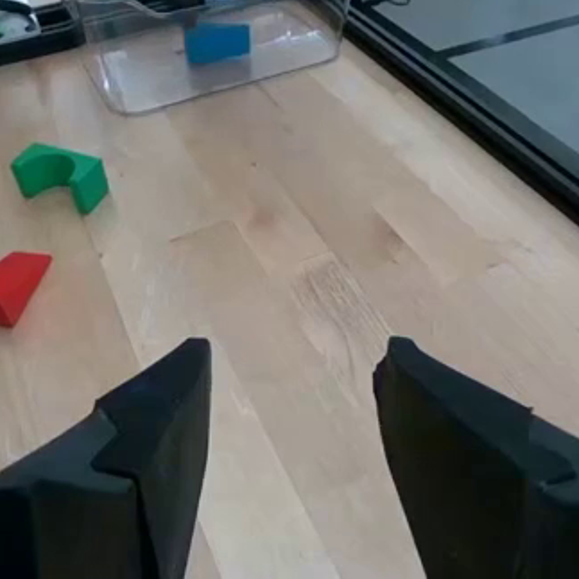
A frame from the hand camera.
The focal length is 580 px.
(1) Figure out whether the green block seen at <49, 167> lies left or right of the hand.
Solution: Left for the green block seen at <49, 167>.
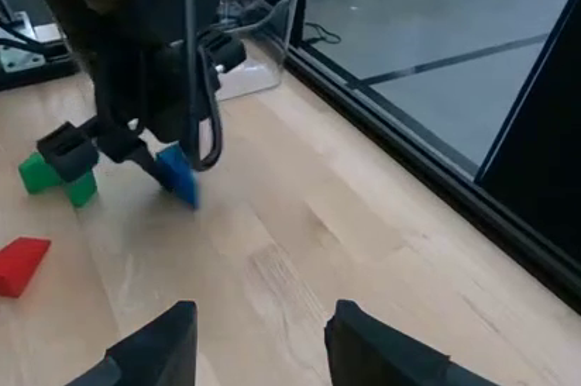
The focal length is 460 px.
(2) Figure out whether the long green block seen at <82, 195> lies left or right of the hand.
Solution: Left for the long green block seen at <82, 195>.
